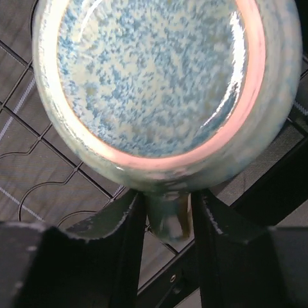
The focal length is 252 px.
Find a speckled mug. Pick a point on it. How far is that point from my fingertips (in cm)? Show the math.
Where the fingertips would meet: at (168, 184), depth ≈ 14.9 cm
Speckled mug: at (160, 84), depth ≈ 8.1 cm
Ahead = object depth - fingertip depth = 8.1 - 14.9 = -6.8 cm
Right of the fingertips ≈ -0.1 cm
Down from the fingertips ≈ -4.0 cm
Straight-line distance = √(ahead² + right² + down²) = √((-6.8)² + (-0.1)² + (-4.0)²) = 7.9 cm
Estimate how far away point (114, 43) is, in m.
0.080
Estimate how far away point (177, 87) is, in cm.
8.0
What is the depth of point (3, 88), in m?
0.206
